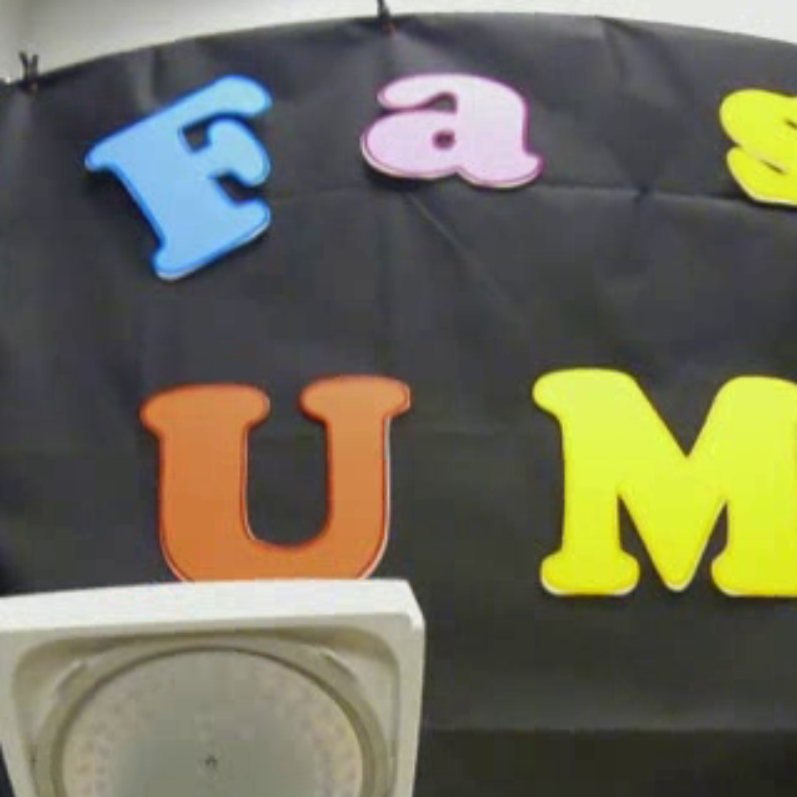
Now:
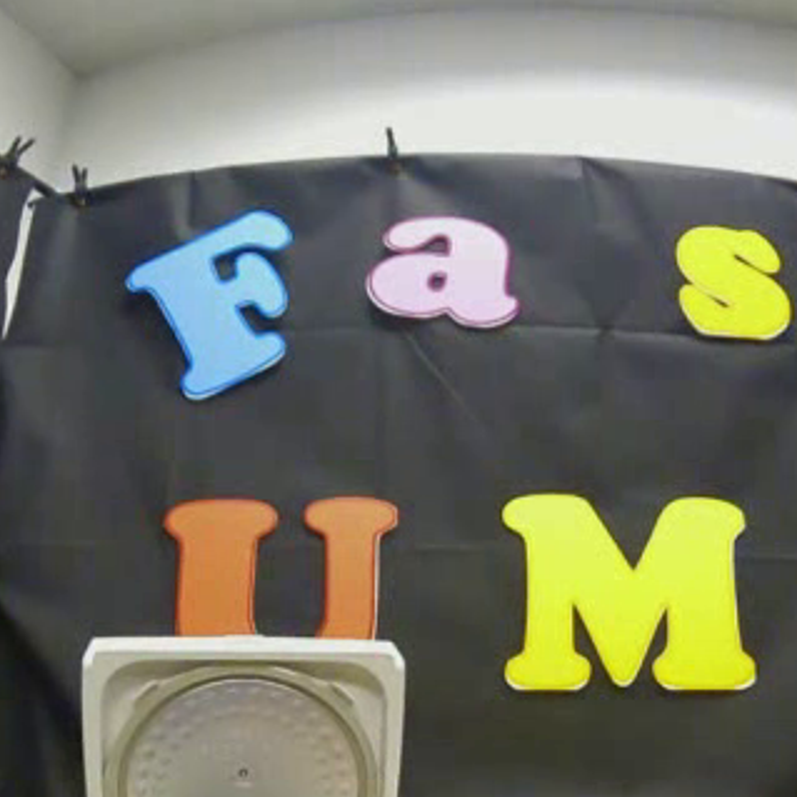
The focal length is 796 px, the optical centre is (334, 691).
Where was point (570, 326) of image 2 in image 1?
[603, 187]
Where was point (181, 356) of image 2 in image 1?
[151, 233]
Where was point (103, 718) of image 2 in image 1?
[21, 707]
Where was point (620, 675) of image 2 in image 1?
[674, 578]
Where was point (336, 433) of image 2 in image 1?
[334, 307]
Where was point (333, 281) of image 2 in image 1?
[322, 143]
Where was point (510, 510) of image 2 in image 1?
[543, 388]
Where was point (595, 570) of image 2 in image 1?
[643, 457]
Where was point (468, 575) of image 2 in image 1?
[495, 462]
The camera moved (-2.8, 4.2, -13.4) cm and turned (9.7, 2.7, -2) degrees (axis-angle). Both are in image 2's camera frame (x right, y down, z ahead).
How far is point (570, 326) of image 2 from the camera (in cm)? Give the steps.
In image 1: (603, 187)
Lens distortion: too large to triangulate
Estimated depth ≈ 102.9 cm
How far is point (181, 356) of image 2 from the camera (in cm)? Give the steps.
In image 1: (151, 233)
Lens distortion: too large to triangulate
Estimated depth ≈ 107.8 cm
